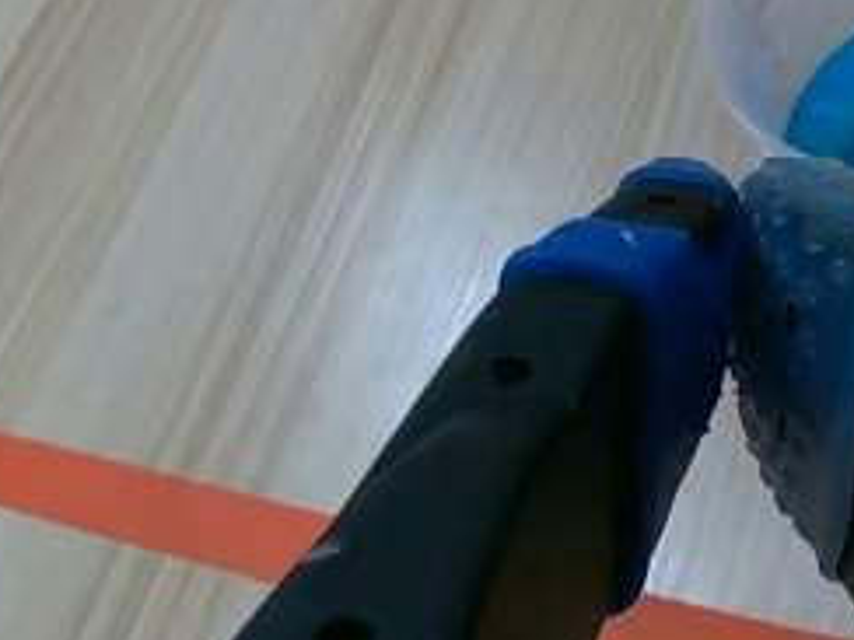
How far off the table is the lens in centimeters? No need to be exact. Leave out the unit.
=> 30
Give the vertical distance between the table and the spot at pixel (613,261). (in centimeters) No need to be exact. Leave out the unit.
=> 22
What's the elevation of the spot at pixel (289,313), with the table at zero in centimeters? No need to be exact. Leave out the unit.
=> 0
